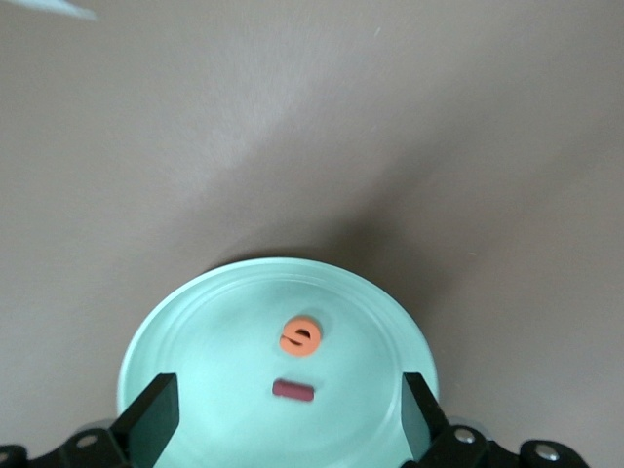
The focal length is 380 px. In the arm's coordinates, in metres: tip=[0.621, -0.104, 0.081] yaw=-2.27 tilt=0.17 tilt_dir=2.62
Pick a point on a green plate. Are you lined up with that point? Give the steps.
Green plate: pixel (175, 331)
Going straight down, the gripper lands at: (294, 306)
Gap right in the picture ≈ -0.075 m
Gap up in the picture ≈ -0.012 m
Picture right, in the arm's axes = (cos(yaw), sin(yaw)) = (cos(-2.27), sin(-2.27)) = (-0.644, -0.765)
Picture up, in the arm's axes = (-sin(yaw), cos(yaw)) = (0.765, -0.644)
Move = gap right × picture right + gap up × picture up = -0.075 × (-0.644, -0.765) + (-0.012) × (0.765, -0.644) = (0.039, 0.065) m
New position = tip + move = (0.621, -0.104) + (0.039, 0.065) = (0.660, -0.039) m
Length of the move = √(0.039² + 0.065²) = 0.076 m
Lined up (within 0.02 m)? 0.076 ≥ 0.02, so no
